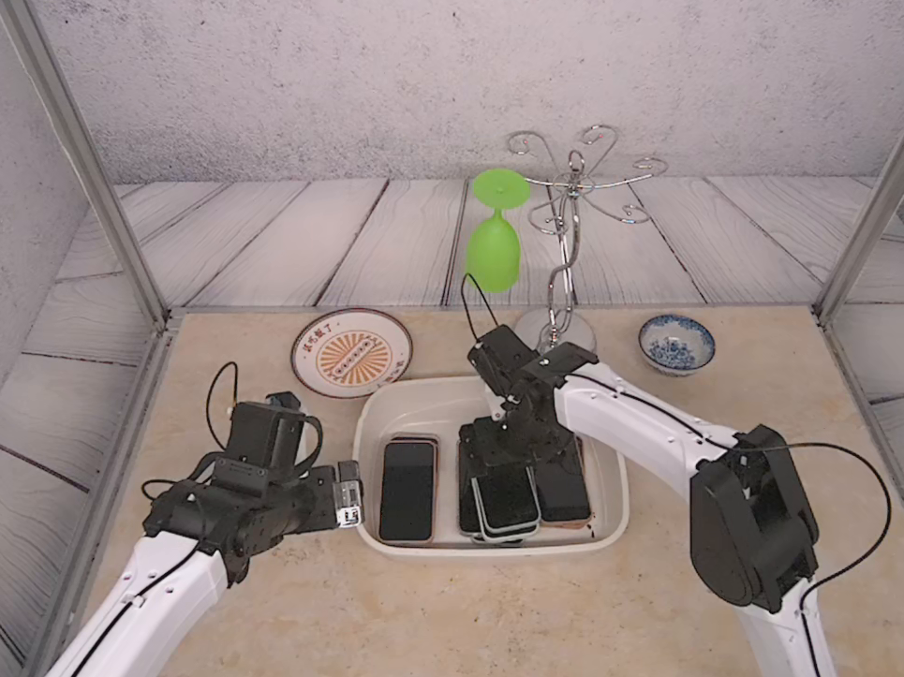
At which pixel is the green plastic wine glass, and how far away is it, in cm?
(492, 264), 99.7 cm
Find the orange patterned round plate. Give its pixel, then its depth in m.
(348, 353), 1.176 m
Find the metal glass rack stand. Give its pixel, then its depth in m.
(552, 322), 1.160 m
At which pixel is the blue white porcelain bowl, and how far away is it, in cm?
(674, 345), 116.8 cm
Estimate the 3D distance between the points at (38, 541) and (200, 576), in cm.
54.8
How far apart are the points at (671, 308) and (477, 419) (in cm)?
54.2
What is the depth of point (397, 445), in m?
1.000
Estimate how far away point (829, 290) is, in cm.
122.6
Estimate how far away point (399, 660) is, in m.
0.855
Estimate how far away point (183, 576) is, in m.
0.512
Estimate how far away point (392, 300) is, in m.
1.264
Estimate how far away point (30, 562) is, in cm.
90.7
